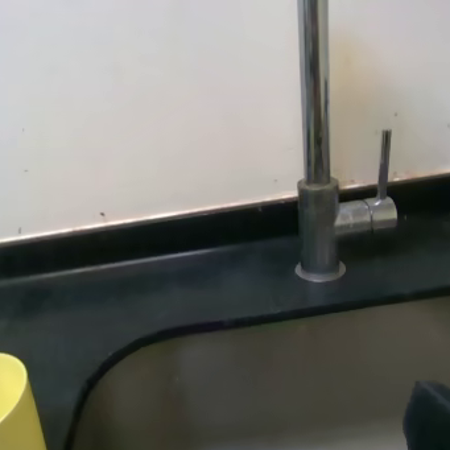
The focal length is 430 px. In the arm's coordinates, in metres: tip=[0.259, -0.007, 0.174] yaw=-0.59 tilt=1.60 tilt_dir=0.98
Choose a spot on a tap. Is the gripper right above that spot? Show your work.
Tap: at (312, 145)
Going straight down, the gripper lands: below the picture
Gap right in the picture ≈ 0.090 m
Gap up in the picture ≈ 0.310 m
Picture right, in the arm's axes = (cos(yaw), sin(yaw)) = (cos(-0.59), sin(-0.59)) = (0.831, -0.556)
Picture up, in the arm's axes = (-sin(yaw), cos(yaw)) = (0.556, 0.831)
Move = gap right × picture right + gap up × picture up = 0.090 × (0.831, -0.556) + 0.310 × (0.556, 0.831) = (0.247, 0.208) m
New position = tip + move = (0.259, -0.007) + (0.247, 0.208) = (0.506, 0.201) m
Length of the move = √(0.247² + 0.208²) = 0.323 m
Lined up (within 0.02 m)? 0.323 ≥ 0.02, so no
